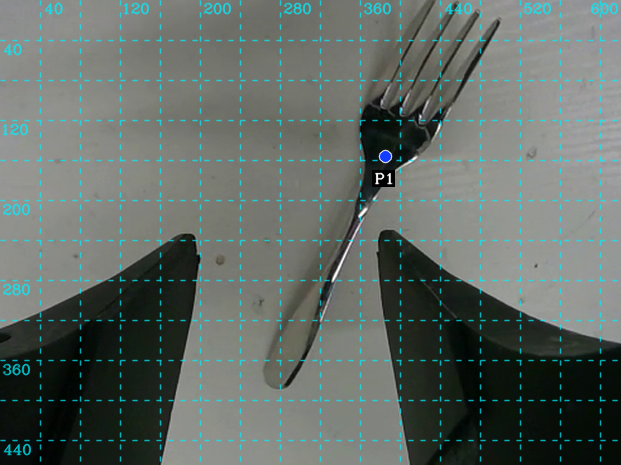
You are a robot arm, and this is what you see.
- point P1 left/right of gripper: right
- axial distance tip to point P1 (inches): 1.6
